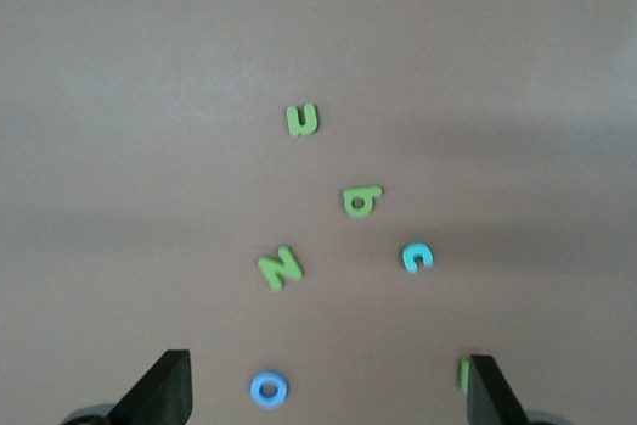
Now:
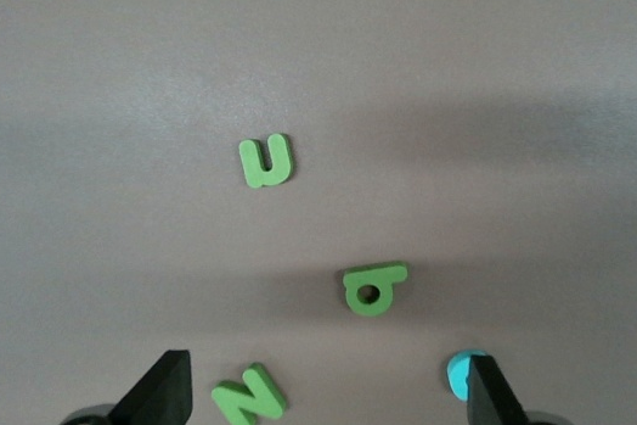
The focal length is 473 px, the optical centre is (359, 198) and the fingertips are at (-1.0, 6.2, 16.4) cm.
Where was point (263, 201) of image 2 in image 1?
[299, 144]
